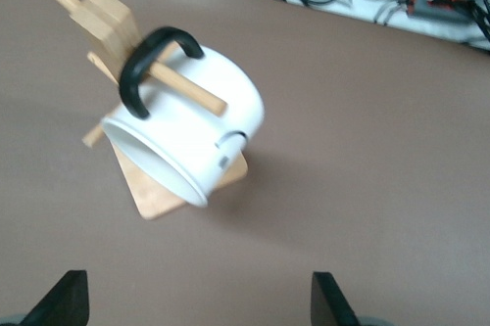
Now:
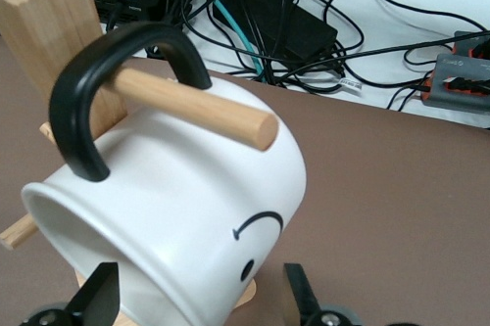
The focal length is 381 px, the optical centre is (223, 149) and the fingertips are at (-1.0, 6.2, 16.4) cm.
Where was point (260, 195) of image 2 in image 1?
[230, 123]
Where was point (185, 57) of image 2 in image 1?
[190, 46]
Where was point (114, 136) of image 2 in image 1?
[148, 91]
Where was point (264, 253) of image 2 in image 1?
[234, 152]
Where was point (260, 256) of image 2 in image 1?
[232, 154]
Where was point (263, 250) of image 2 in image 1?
[233, 151]
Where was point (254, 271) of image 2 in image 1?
[230, 162]
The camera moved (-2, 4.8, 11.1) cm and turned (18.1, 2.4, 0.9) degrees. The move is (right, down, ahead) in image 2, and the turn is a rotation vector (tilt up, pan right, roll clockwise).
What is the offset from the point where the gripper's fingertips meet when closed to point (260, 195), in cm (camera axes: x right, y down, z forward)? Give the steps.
In image 1: (230, 123)
Lens distortion: small
Without the rotation = (230, 123) rotated by (-18.1, -2.4, -0.9) degrees = (214, 245)
Shift in y = 245 - 195 = 50 px
Pixels from centre = 245 - 149 = 96 px
Depth = (focal length · move down - pixels from centre · move ahead) / shift = (381 · 4.8 - 96 · 11.1) / 50 = (1828.8 - 1065.6) / 50 = 763.2 / 50 = 15.3 cm
Right of the camera = (x - centre x) · depth / focal length = (260 - 223) · 15.3 / 381 = 1.5 cm
Down from the camera = (y - centre y) · depth / focal length = (195 - 149) · 15.3 / 381 = 1.8 cm
Offset = (right, down, depth) - fingertips = (1.5, 1.8, 15.3) - (-1.0, 6.2, 16.4) = (2.5, -4.4, -1.1) cm
Would the fingertips close on that exact spot? no
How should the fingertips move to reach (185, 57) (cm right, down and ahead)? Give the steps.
In image 1: (190, 46)
Lens distortion: small
Without the rotation = (190, 46) rotated by (-18.1, -2.4, -0.9) degrees = (174, 169)
Shift in y = 169 - 57 = 112 px
Pixels from centre = 169 - 149 = 20 px
Depth = (focal length · move down - pixels from centre · move ahead) / shift = (381 · 4.8 - 20 · 11.1) / 112 = (1828.8 - 222) / 112 = 1606.8 / 112 = 14.3 cm
Right of the camera = (x - centre x) · depth / focal length = (185 - 223) · 14.3 / 381 = -1.4 cm
Down from the camera = (y - centre y) · depth / focal length = (57 - 149) · 14.3 / 381 = -3.5 cm
Offset = (right, down, depth) - fingertips = (-1.4, -3.5, 14.3) - (-1.0, 6.2, 16.4) = (-0.4, -9.7, -2.1) cm
Would the fingertips close on that exact spot? no
